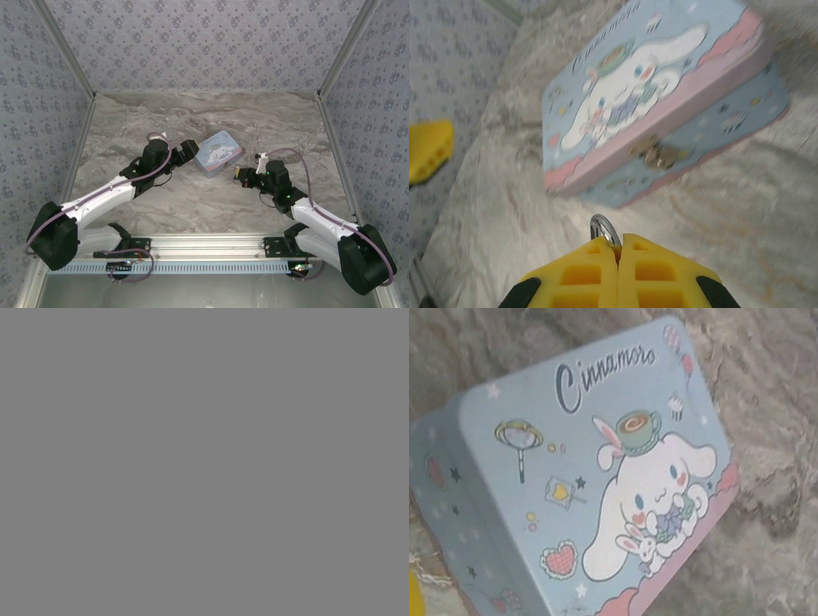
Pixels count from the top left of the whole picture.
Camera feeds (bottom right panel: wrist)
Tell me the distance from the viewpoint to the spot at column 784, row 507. About 528 millimetres.
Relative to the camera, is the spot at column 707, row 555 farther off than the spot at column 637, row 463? Yes.
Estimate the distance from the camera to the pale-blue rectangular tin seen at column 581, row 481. About 213 millimetres.
